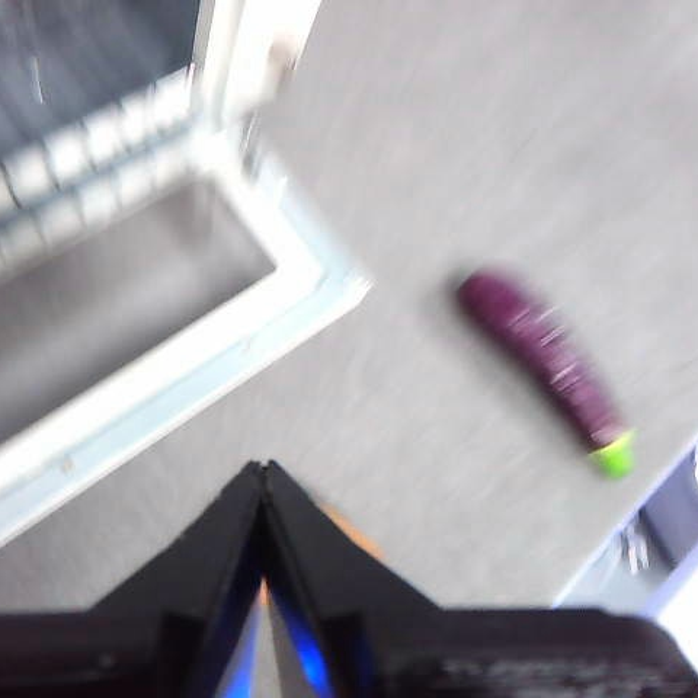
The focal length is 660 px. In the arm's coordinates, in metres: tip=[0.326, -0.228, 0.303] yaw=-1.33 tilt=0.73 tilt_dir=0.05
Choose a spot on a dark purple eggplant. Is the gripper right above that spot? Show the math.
Dark purple eggplant: pixel (541, 365)
Where the gripper would land: (182, 568)
Gap right in the picture ≈ 0.240 m
Gap up in the picture ≈ 0.131 m
Picture right, in the arm's axes = (cos(yaw), sin(yaw)) = (cos(-1.33), sin(-1.33)) = (0.238, -0.971)
Picture up, in the arm's axes = (-sin(yaw), cos(yaw)) = (0.971, 0.238)
Move = gap right × picture right + gap up × picture up = 0.240 × (0.238, -0.971) + 0.131 × (0.971, 0.238) = (0.184, -0.202) m
Goal = tip + move = (0.326, -0.228) + (0.184, -0.202) = (0.510, -0.430) m
Distance to move = √(0.184² + (-0.202)²) = 0.273 m
Lined up (within 0.02 m)? 0.273 ≥ 0.02, so no
